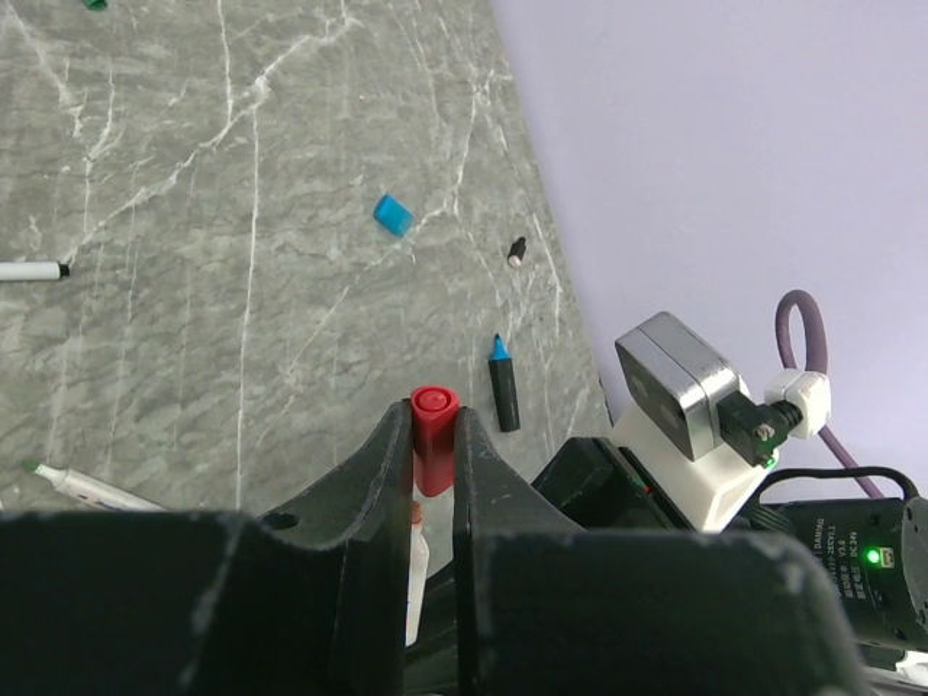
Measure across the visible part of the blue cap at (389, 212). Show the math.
Actual size ≈ 3.4 cm
Edges: (378, 203), (408, 229)
Apparent size = √((408 − 378)² + (229 − 203)²) = 40 px
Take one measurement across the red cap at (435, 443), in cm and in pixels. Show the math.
Actual size ≈ 3.0 cm
Edges: (435, 386), (435, 495)
Apparent size = 495 − 386 = 109 px
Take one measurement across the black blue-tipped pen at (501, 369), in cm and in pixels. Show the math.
Actual size ≈ 9.8 cm
Edges: (496, 335), (512, 431)
Apparent size = √((512 − 496)² + (431 − 335)²) = 97 px
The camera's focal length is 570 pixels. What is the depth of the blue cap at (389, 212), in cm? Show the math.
Distance from the camera = focal length × actual size ÷ apparent size = 570 × 3.4 ÷ 40 = 48.5 cm
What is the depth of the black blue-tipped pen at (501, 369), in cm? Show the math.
Distance from the camera = focal length × actual size ÷ apparent size = 570 × 9.8 ÷ 97 = 57.6 cm
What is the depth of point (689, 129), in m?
0.637
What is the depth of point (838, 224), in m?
0.570
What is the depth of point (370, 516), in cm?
7.9
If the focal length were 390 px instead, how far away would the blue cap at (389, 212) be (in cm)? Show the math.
Distance from the camera = focal length × actual size ÷ apparent size = 390 × 3.4 ÷ 40 = 33.1 cm
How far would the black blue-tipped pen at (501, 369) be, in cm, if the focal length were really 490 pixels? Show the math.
Distance from the camera = focal length × actual size ÷ apparent size = 490 × 9.8 ÷ 97 = 49.5 cm
